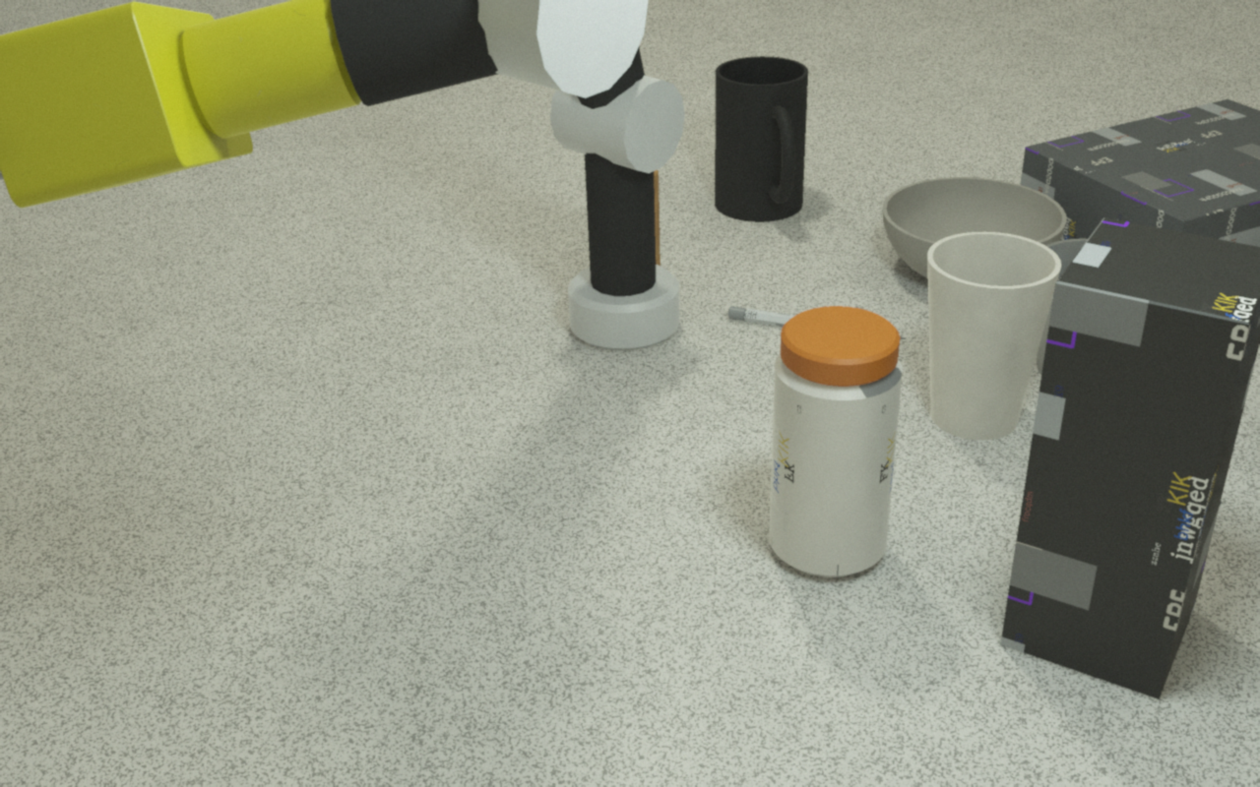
The depth of the jar at (834, 440) is 648 mm.
The cup at (985, 329) lies at roughly 757 mm from the camera.
Pixel (563, 88) and the box at (1159, 173) are 652 mm apart.
The camera depth at the box at (1159, 173) is 984 mm.
The jar at (834, 440) and the cup at (985, 329) sit about 160 mm from each other.
